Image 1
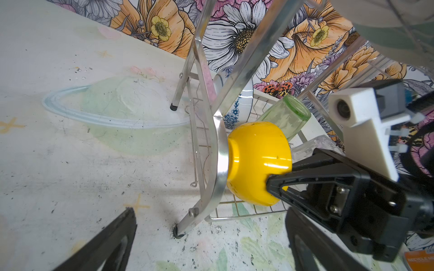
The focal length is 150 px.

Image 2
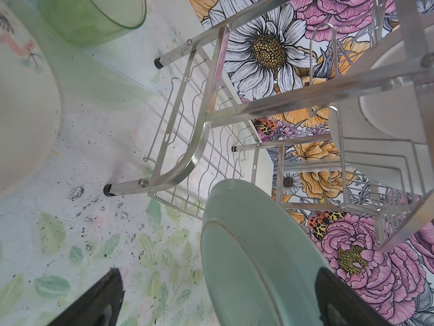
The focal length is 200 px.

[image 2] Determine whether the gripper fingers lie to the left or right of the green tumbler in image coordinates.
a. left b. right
b.

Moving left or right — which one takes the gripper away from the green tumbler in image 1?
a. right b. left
b.

